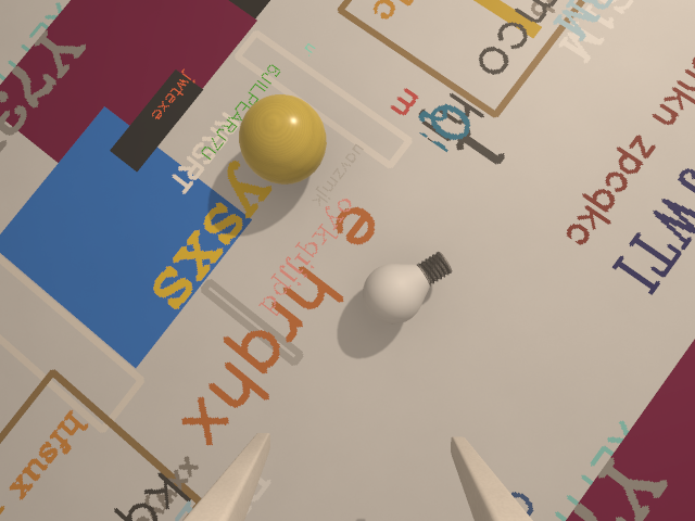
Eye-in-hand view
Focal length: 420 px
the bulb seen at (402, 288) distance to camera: 17.5 centimetres
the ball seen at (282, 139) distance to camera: 17.3 centimetres
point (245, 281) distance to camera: 20.6 centimetres
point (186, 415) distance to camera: 20.1 centimetres
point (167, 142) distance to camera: 21.6 centimetres
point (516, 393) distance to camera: 19.3 centimetres
